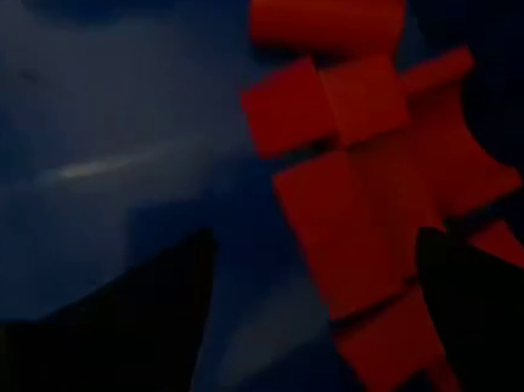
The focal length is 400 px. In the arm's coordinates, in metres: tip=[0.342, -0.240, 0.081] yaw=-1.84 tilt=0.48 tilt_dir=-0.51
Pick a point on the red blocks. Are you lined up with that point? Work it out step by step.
Red blocks: at (368, 186)
Going straight down, the gripper lands at: (277, 232)
Gap right in the image ≈ 0.034 m
Gap up in the image ≈ 0.020 m
Image right, in the arm's axes = (cos(yaw), sin(yaw)) = (cos(-1.84), sin(-1.84)) = (-0.266, -0.964)
Image up, in the arm's axes = (-sin(yaw), cos(yaw)) = (0.964, -0.266)
Move = gap right × image right + gap up × image up = 0.034 × (-0.266, -0.964) + 0.020 × (0.964, -0.266) = (0.010, -0.038) m
New position = tip + move = (0.342, -0.240) + (0.010, -0.038) = (0.352, -0.278) m
Distance to move = √(0.010² + (-0.038)²) = 0.039 m
Lined up (within 0.02 m)? 0.039 ≥ 0.02, so no
